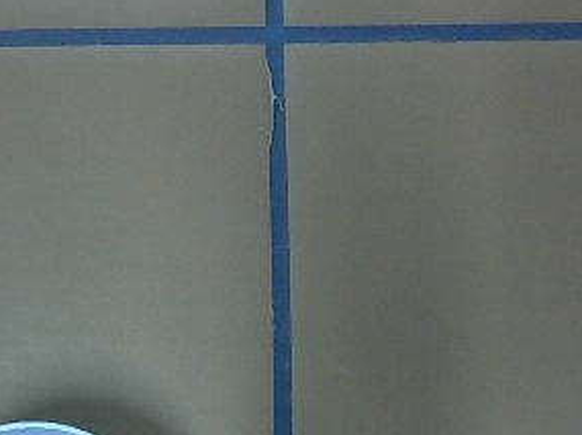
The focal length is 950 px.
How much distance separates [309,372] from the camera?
507 millimetres

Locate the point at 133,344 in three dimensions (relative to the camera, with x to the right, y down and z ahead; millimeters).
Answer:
(-85, 68, 503)

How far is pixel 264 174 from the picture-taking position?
520 mm

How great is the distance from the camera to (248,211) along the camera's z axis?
1.696 feet

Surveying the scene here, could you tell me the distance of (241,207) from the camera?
20.35 inches

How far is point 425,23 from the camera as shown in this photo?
1.767 feet

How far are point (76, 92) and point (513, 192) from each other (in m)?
0.245

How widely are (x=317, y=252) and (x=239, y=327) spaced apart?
0.059 metres

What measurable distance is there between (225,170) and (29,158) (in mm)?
107

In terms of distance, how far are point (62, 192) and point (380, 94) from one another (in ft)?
0.599

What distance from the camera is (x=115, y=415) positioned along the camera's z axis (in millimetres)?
498

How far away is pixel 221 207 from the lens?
1.694ft

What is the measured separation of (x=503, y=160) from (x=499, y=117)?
24mm

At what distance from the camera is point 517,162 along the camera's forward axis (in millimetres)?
531

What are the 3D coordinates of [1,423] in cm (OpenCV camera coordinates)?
(-15.6, 11.0, 49.4)

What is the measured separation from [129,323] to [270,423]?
9.3cm

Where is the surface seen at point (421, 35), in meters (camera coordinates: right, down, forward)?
(0.071, -0.100, 0.538)

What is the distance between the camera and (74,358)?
1.641 ft
